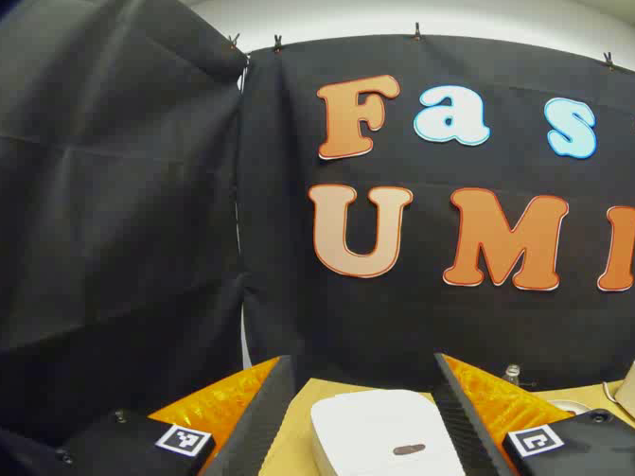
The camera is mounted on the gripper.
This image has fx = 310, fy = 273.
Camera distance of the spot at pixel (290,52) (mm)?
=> It's roughly 959 mm from the lens.
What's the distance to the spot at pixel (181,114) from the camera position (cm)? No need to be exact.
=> It's about 75 cm away.
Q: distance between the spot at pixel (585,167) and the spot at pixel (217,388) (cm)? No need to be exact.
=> Just about 101 cm.
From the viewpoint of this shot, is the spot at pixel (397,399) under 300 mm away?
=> nope
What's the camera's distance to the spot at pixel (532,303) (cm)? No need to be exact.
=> 67 cm.
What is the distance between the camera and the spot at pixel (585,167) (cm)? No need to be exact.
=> Depth: 60 cm.
